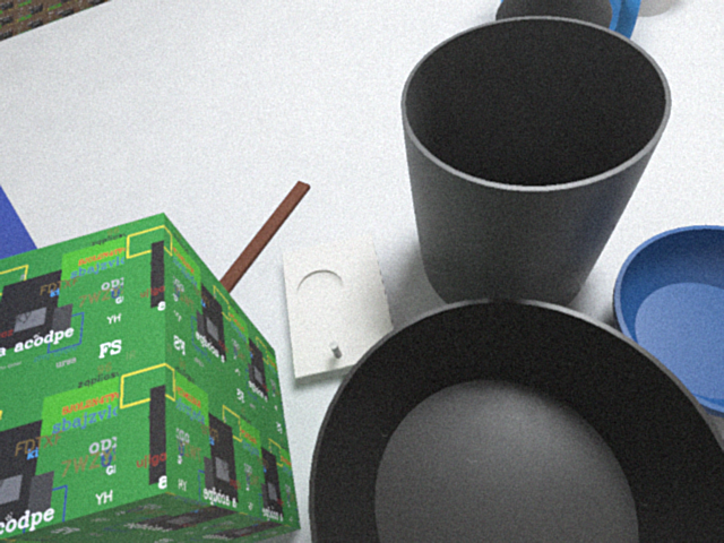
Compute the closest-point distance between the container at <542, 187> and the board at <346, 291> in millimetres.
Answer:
25
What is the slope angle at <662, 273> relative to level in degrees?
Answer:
50
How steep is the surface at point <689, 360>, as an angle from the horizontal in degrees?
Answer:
0
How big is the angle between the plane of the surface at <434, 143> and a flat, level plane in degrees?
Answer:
89
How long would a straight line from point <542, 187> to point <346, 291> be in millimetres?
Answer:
138
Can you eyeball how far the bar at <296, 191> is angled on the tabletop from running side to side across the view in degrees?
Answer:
59
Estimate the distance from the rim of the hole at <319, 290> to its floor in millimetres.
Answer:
3
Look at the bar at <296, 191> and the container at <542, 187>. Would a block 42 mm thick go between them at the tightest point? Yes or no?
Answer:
Yes.
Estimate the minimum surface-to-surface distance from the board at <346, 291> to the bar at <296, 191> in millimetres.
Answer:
19
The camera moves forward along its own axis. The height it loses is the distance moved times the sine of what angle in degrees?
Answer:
57
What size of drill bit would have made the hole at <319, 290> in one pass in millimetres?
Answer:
28
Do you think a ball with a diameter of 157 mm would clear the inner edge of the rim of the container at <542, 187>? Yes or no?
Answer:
No.
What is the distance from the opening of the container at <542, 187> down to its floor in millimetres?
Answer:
111
